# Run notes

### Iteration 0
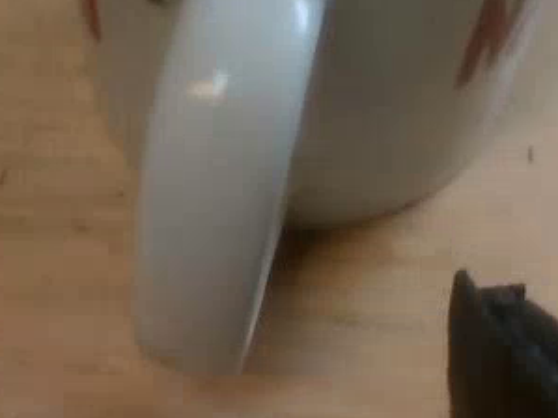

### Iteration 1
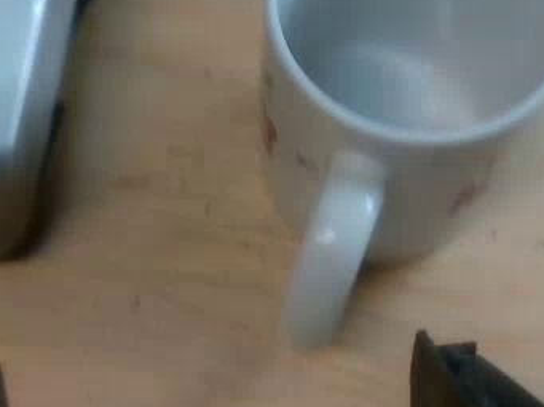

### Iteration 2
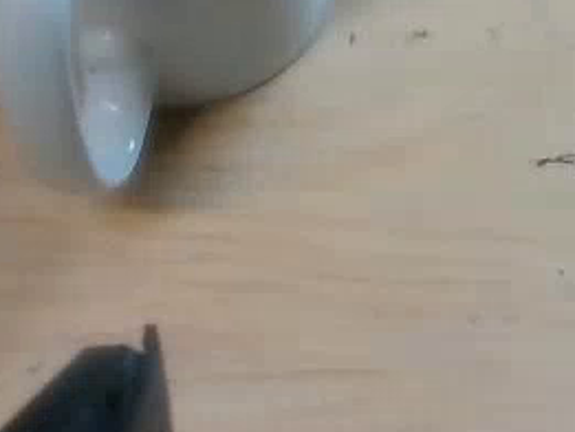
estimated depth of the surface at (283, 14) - 0.333 m
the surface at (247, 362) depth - 0.307 m
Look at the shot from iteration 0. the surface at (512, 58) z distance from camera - 0.195 m
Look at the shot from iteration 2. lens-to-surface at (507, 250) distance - 0.314 m
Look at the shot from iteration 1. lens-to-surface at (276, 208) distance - 0.341 m
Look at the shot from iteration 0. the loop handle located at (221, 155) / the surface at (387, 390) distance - 0.081 m
